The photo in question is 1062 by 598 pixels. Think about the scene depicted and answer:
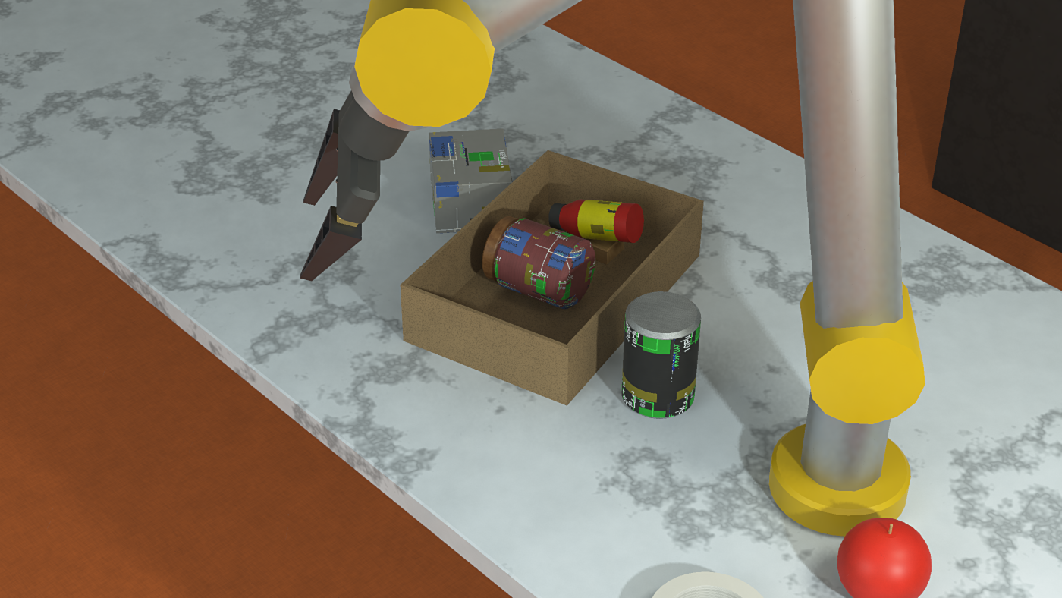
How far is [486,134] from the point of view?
1968 millimetres

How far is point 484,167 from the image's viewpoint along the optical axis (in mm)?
1913

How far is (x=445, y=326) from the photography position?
1.72 m

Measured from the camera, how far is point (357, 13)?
2.34 meters

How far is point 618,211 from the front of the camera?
1824mm

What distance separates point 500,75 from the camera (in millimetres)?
2207

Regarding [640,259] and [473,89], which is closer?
[473,89]

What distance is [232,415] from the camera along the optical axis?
2.74 meters

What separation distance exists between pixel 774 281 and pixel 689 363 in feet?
0.85

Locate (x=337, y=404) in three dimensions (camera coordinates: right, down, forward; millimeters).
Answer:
(-196, 107, 1686)

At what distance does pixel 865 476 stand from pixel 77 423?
1583 millimetres

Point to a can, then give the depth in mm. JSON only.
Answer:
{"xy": [660, 354], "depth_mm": 1615}

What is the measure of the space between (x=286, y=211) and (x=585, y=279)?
38.7 centimetres

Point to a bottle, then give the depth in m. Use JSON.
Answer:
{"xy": [598, 220], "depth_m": 1.833}

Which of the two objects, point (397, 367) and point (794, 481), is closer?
point (794, 481)

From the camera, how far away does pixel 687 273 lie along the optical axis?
186.3cm

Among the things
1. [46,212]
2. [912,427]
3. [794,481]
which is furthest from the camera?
[46,212]

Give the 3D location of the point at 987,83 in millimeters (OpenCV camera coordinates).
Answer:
(837, -396, 3061)

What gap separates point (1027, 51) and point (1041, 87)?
70 millimetres
